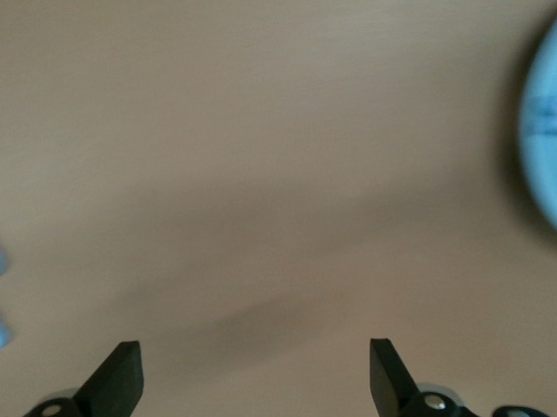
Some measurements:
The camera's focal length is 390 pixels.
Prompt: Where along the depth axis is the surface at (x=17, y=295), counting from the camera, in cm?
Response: 27.2 centimeters.

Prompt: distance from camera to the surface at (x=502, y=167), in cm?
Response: 26.0 centimeters.

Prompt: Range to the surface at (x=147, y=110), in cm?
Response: 24.8 centimeters.

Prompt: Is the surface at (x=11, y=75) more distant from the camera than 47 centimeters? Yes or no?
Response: No.

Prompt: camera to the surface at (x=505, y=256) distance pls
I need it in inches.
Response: 10.8 inches.

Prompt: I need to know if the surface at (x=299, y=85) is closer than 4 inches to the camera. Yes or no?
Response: No.

